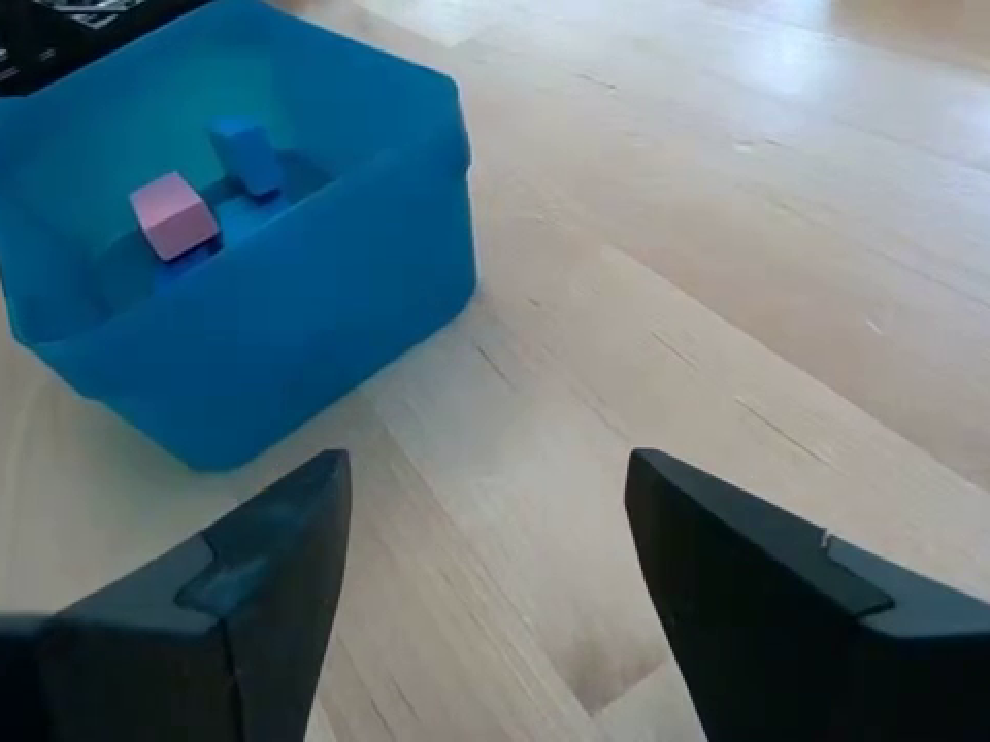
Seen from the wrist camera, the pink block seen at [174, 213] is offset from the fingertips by 4.4 in left.
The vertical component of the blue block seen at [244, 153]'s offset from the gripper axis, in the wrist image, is 1.8 in up.
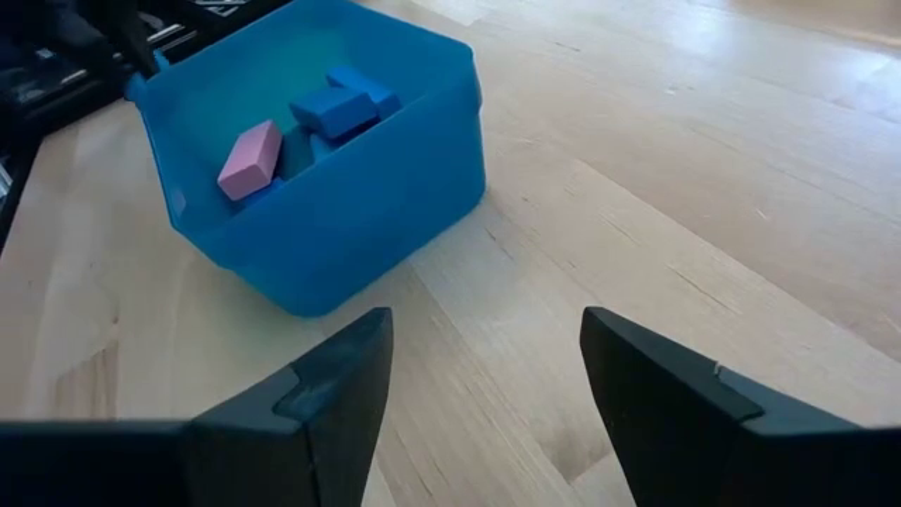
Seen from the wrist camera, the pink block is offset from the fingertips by 4.7 in left.
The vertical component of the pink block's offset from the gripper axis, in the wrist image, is 0.7 in up.
